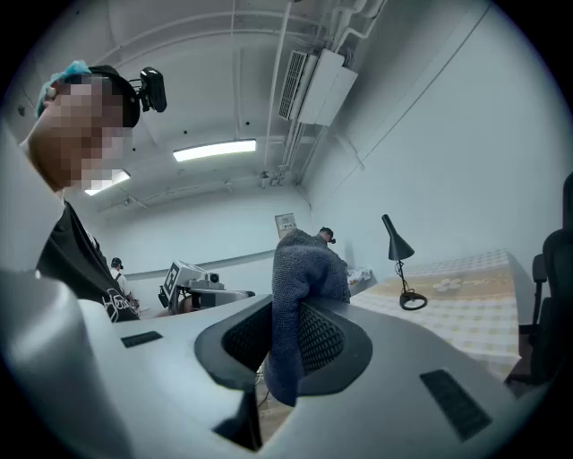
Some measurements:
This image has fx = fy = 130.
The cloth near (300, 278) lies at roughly 0.10 meters from the camera.
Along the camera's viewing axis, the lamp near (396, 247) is 0.57 meters out.
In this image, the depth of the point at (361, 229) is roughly 1.79 meters.
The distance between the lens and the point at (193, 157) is 1.62 meters.
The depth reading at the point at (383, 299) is 0.79 meters.
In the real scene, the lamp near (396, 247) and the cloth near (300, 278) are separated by 0.73 meters, point to point.
